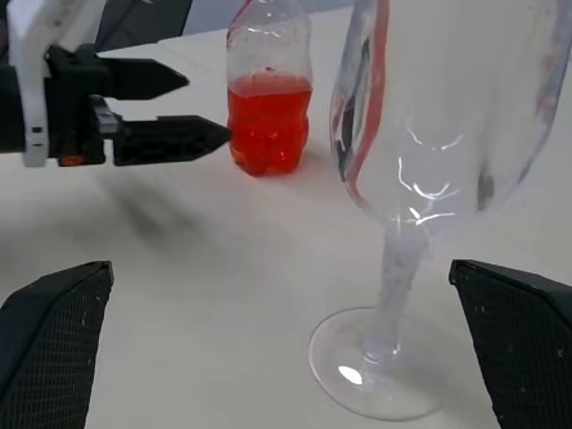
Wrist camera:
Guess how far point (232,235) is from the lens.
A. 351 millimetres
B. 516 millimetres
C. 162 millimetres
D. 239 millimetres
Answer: A. 351 millimetres
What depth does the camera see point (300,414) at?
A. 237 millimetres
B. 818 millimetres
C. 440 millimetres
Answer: A. 237 millimetres
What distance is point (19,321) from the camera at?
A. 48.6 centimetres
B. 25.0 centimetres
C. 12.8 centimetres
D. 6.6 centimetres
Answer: D. 6.6 centimetres
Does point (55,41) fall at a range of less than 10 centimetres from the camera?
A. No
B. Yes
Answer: A. No
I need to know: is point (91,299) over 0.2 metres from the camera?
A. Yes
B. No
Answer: B. No
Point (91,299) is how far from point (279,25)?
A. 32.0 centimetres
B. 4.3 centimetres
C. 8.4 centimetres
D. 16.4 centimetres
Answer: A. 32.0 centimetres
